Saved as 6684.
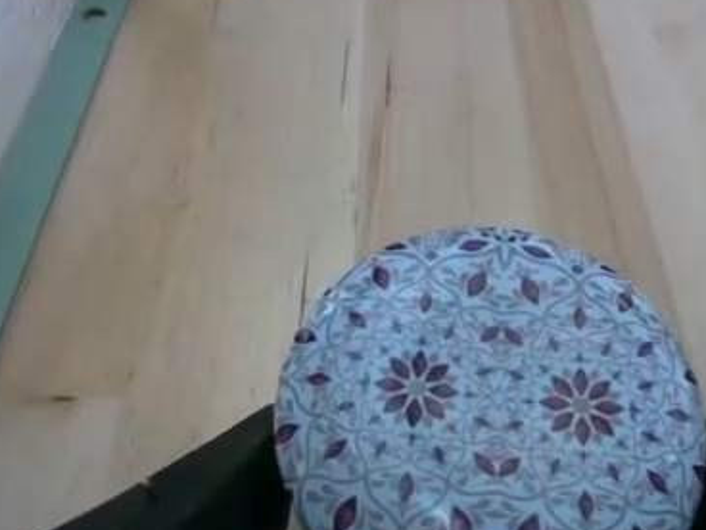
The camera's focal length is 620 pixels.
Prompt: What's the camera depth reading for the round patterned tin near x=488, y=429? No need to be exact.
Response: 8 cm.

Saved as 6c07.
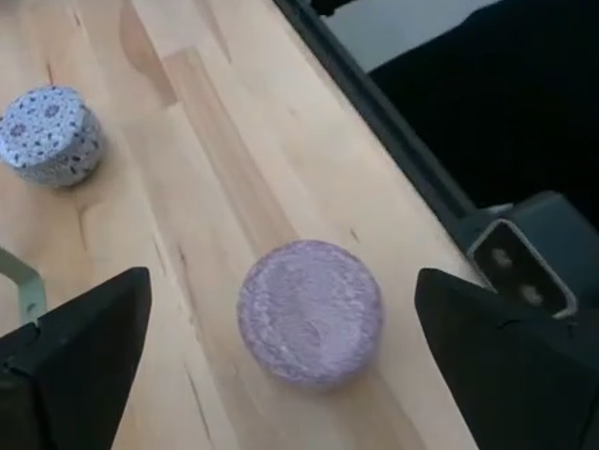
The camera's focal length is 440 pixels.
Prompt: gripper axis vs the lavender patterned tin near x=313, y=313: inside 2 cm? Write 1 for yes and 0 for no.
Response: 0

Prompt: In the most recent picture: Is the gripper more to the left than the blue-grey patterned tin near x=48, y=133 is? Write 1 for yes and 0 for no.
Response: 0

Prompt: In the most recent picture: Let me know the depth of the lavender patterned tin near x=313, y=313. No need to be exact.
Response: 18 cm.

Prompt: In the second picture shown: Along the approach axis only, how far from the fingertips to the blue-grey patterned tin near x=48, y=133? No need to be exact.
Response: 16 cm.

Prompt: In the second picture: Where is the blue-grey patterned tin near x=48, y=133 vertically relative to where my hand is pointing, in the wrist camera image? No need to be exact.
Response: Up by 1 cm.

